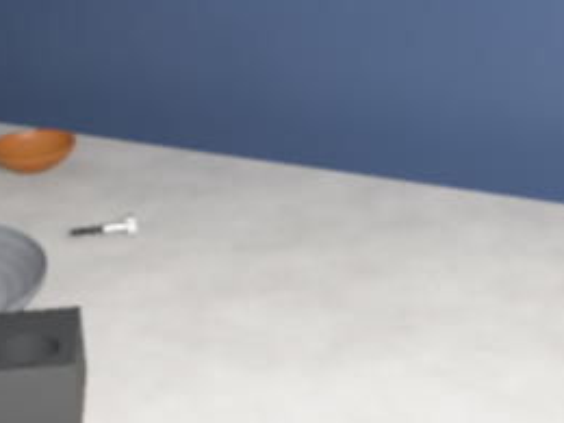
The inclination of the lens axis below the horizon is 21°.
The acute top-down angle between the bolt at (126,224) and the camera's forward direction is 79°.
